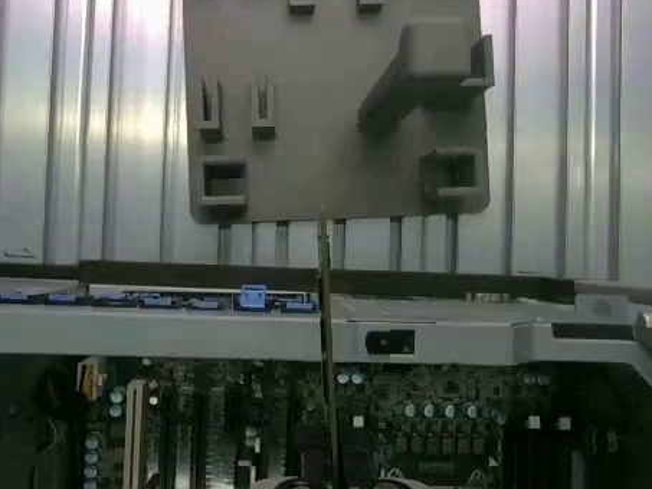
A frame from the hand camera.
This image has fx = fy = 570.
| the point at (x=216, y=125) camera depth | 361 millimetres |
| the point at (x=314, y=386) distance from viewpoint | 377 millimetres |
| spatial distance the point at (x=517, y=196) to the point at (x=314, y=386) | 194 millimetres |
| 3D distance between the point at (x=589, y=410) and the point at (x=291, y=378) | 193 millimetres |
| depth to the point at (x=115, y=462) | 361 millimetres |
| the point at (x=291, y=378) z distance from camera | 376 millimetres |
| the point at (x=589, y=410) z distance from camera | 376 millimetres |
